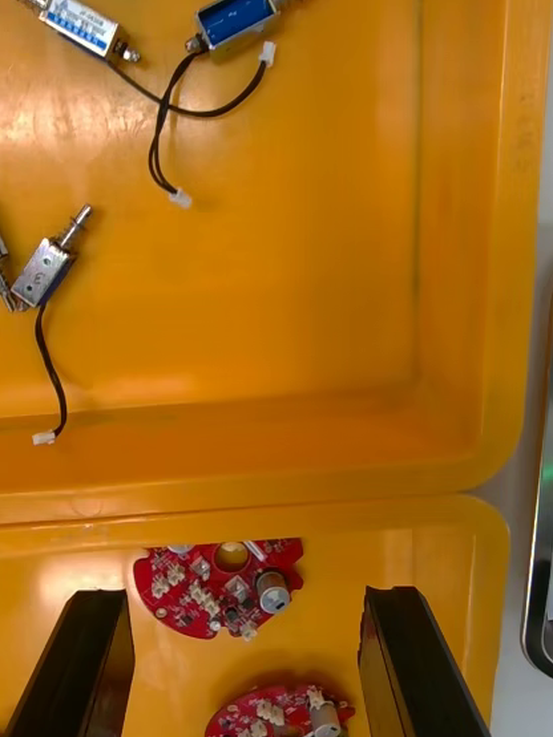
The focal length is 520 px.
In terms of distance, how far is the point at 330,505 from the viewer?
8.33 inches

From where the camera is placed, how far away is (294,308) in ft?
0.821

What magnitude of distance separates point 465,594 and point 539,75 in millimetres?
202

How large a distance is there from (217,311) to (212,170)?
0.209 ft

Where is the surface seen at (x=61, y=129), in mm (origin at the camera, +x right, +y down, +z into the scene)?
(-93, -103, 218)

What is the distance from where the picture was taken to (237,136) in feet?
0.733

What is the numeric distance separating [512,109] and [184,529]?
0.191m

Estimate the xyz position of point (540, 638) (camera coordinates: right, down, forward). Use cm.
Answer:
(14.5, 14.8, 29.4)

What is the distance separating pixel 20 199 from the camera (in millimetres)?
226

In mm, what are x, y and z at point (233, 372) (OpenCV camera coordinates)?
(-22, 2, 259)

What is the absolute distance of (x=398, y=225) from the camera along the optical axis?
0.240 metres

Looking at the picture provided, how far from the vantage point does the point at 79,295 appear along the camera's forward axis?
242 millimetres

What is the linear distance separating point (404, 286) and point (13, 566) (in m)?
0.261

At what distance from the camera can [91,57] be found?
0.688 ft

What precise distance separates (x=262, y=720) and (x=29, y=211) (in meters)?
0.317

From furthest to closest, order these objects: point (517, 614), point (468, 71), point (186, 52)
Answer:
point (517, 614), point (186, 52), point (468, 71)

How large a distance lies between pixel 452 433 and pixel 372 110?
5.56 inches

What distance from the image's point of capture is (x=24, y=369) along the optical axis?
252 mm

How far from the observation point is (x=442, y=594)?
0.262 meters

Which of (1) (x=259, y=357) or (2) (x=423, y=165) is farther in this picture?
(1) (x=259, y=357)

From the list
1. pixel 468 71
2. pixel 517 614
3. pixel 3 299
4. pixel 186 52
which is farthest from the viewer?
pixel 517 614

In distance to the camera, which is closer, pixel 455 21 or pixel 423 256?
pixel 455 21

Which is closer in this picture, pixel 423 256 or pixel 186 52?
pixel 186 52
